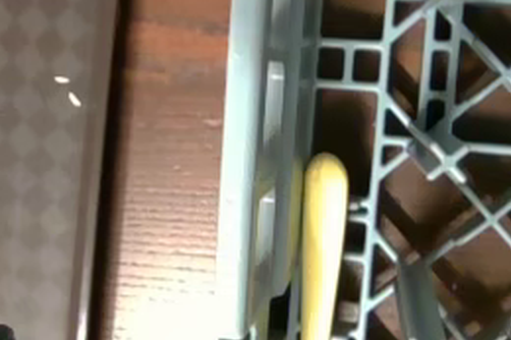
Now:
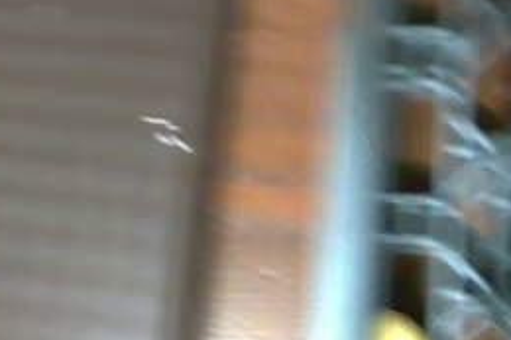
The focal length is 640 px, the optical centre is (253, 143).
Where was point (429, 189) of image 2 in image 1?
[363, 30]
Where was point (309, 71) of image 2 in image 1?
out of view
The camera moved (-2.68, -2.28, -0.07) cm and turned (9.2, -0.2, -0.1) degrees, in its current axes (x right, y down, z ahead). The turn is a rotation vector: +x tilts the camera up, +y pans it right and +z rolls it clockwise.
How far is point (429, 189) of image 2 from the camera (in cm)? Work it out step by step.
In image 1: (363, 30)
Lens distortion: small
Corrected for the turn = (363, 30) rotated by (-9.2, 0.2, 0.1) degrees = (364, 134)
Disparity in x = 364 - 429 = -65 px
Pixels from centre = 364 - 253 = 111 px
Depth = (focal length × move right - pixels from centre × move ahead) / disparity = (640 × (-2.68) - 111 × (-0.07)) / (-65) = (-1715.2 - (-7.77)) / (-65) = -1707.43 / (-65) = 26.3 cm
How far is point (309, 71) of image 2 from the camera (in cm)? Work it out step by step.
In image 1: out of view, so can't triangulate
Depth ≈ 27.8 cm
